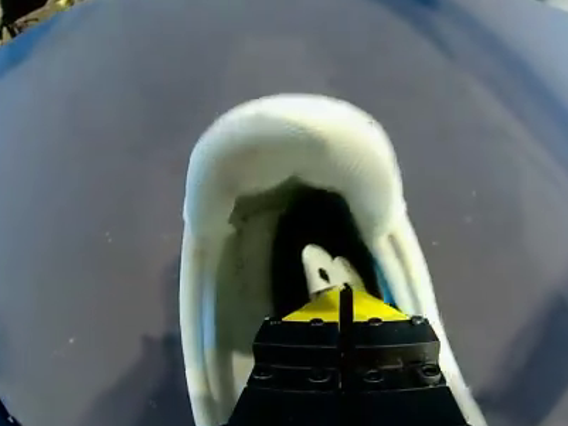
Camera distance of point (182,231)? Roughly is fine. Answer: 17 cm.
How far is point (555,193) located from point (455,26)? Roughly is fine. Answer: 19 cm.
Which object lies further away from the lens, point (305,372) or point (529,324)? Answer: Point (529,324).
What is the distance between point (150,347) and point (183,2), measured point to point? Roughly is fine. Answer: 27 cm.
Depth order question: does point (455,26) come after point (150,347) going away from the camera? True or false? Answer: True.
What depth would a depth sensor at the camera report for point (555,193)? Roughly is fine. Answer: 18 cm.
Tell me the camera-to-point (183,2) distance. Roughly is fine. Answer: 21 cm.
